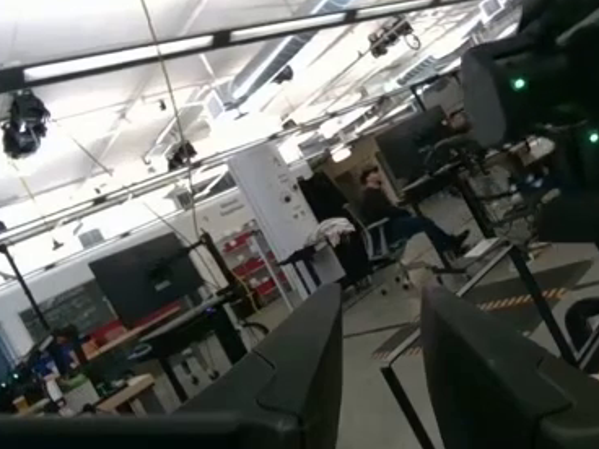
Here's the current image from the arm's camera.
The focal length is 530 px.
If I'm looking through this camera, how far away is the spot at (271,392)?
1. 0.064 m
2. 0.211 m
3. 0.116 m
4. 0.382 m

1. 0.064 m

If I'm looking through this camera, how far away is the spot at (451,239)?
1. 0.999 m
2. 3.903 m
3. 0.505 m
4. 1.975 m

2. 3.903 m

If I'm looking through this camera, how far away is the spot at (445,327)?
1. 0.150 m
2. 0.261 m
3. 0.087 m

3. 0.087 m

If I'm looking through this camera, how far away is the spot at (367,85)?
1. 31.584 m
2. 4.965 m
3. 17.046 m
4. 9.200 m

2. 4.965 m

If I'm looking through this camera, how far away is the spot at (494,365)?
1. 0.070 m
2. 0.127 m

1. 0.070 m

